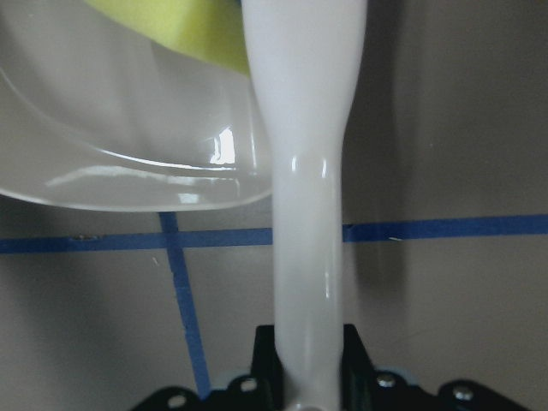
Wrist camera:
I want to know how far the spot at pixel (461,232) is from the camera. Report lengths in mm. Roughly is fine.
194
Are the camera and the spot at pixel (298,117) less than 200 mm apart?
yes
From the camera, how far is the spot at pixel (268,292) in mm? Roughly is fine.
224
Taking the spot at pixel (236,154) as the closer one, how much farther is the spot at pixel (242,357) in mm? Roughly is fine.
48
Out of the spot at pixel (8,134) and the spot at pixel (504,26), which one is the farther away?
spot at pixel (8,134)
